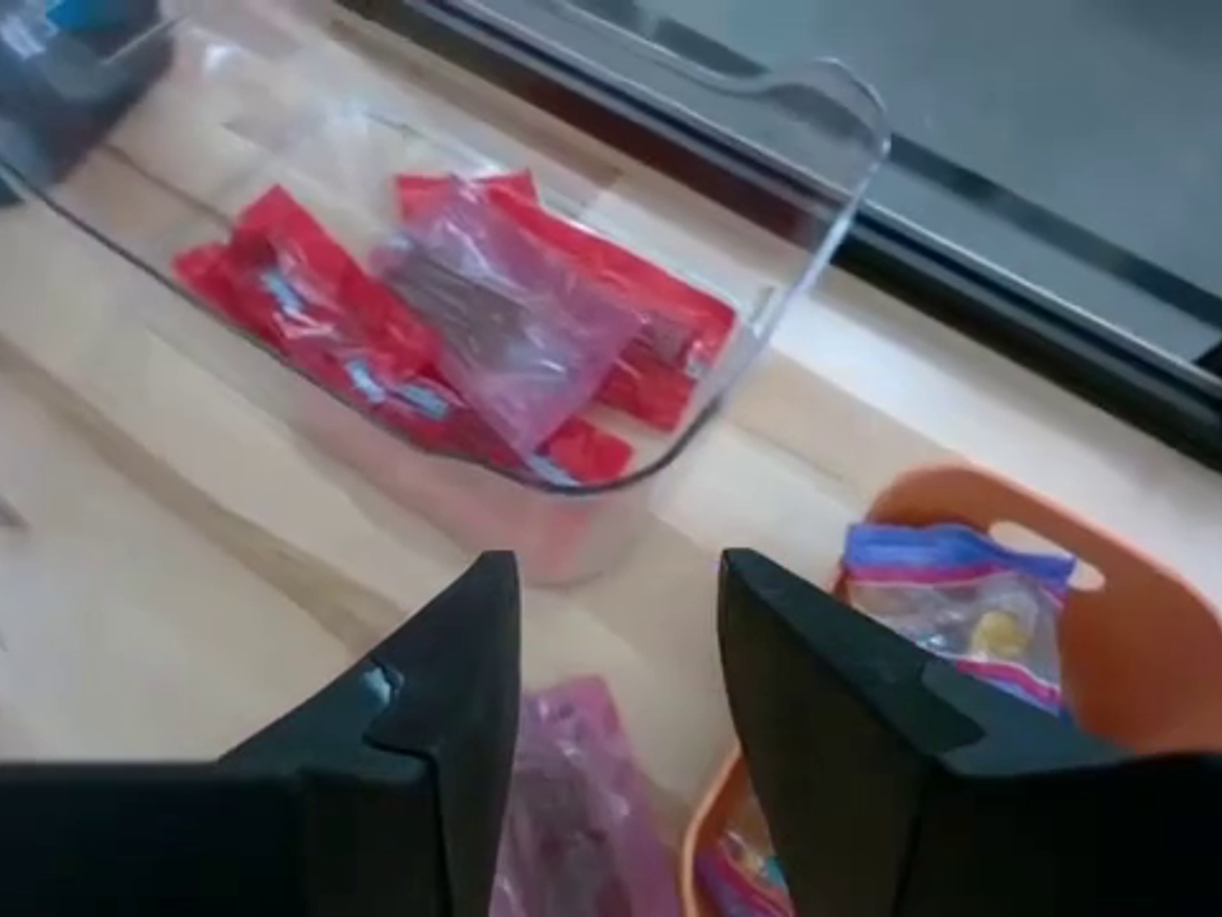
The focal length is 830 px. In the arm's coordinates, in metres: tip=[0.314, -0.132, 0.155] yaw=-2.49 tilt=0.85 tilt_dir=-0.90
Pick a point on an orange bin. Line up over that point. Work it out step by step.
Orange bin: pixel (1139, 640)
Going straight down, the gripper lands at: (608, 766)
Error right in the picture ≈ 0.152 m
Error up in the picture ≈ 0.030 m
Picture right, in the arm's axes = (cos(yaw), sin(yaw)) = (cos(-2.49), sin(-2.49)) = (-0.795, -0.606)
Picture up, in the arm's axes = (-sin(yaw), cos(yaw)) = (0.606, -0.795)
Move = error right × picture right + error up × picture up = 0.152 × (-0.795, -0.606) + 0.030 × (0.606, -0.795) = (-0.103, -0.116) m
New position = tip + move = (0.314, -0.132) + (-0.103, -0.116) = (0.211, -0.248) m
Distance to move = √((-0.103)² + (-0.116)²) = 0.155 m
Lined up before the move (within 0.02 m)? 0.155 ≥ 0.02, so no
